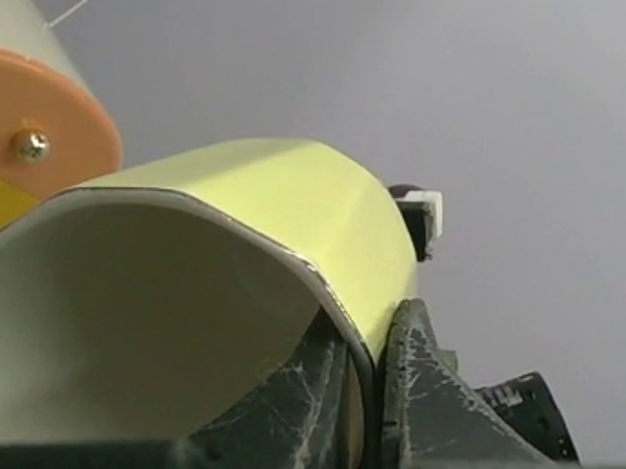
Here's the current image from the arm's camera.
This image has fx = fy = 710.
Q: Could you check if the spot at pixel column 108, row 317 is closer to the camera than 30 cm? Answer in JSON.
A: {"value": true}
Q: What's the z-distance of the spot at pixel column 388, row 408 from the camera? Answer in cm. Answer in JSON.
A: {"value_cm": 9.1}
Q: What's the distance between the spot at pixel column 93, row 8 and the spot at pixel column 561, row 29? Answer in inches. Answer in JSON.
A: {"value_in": 19.8}
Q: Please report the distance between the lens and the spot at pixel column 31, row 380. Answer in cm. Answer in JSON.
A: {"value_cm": 15.3}
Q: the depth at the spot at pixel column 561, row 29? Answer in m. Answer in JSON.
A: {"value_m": 0.676}
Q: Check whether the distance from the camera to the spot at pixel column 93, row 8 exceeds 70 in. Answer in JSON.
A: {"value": false}
